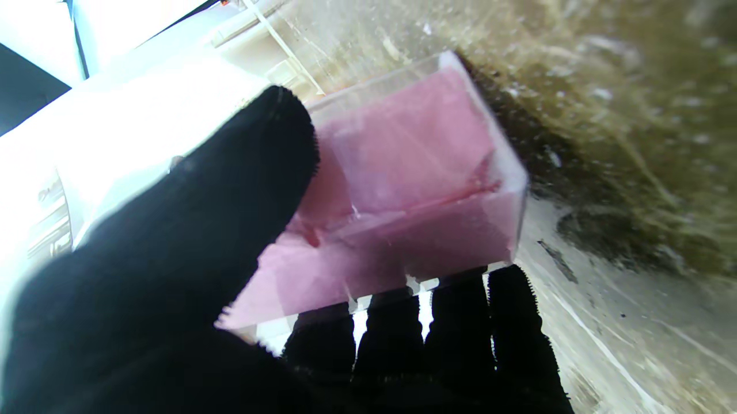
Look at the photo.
Quick one: the spot at pixel (401, 40) nearer the lens than the spot at pixel (99, 187)? Answer: Yes
How much farther into the scene does the spot at pixel (472, 30) lie than the spot at pixel (717, 122)? Answer: 0.037 metres
Looking from the camera, how much further away is the spot at pixel (176, 132) than the spot at pixel (725, 367)? Answer: 0.684 metres
What depth would a depth sensor at the camera report for the spot at pixel (86, 180)? Answer: 0.752 metres
